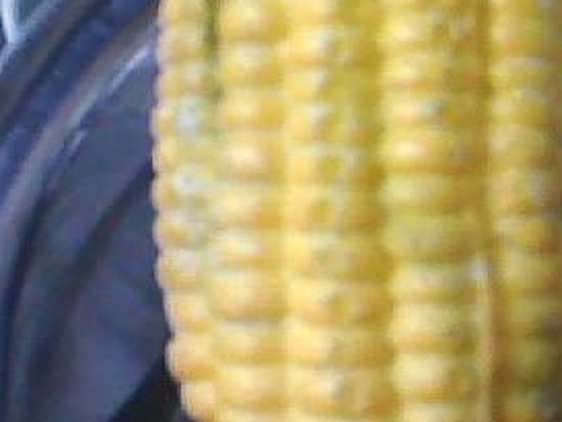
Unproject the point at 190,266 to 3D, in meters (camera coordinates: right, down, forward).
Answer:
(-0.008, 0.005, 0.093)

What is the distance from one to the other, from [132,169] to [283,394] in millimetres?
162

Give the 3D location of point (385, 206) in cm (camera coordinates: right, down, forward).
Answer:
(0.9, 0.0, 8.6)

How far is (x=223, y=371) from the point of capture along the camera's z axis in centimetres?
9.0

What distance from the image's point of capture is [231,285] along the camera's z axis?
9.0 cm

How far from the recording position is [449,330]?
0.086 metres

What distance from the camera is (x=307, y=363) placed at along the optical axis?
0.087 m

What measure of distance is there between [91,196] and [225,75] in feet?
0.504

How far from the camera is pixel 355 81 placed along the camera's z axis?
0.283 feet

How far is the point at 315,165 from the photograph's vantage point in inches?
3.42

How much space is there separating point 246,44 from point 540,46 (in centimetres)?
2.6

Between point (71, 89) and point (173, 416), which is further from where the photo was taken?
point (71, 89)

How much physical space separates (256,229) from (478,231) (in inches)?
0.76

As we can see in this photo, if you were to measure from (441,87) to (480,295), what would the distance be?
18 millimetres

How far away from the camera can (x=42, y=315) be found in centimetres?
22.8

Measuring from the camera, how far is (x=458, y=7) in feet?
0.282

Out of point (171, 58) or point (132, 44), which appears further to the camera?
point (132, 44)

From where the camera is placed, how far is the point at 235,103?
3.52 inches

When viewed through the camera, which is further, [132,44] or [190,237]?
[132,44]

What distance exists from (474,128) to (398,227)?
0.036 feet

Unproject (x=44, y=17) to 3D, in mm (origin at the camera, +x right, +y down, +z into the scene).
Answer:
(-55, -45, 237)
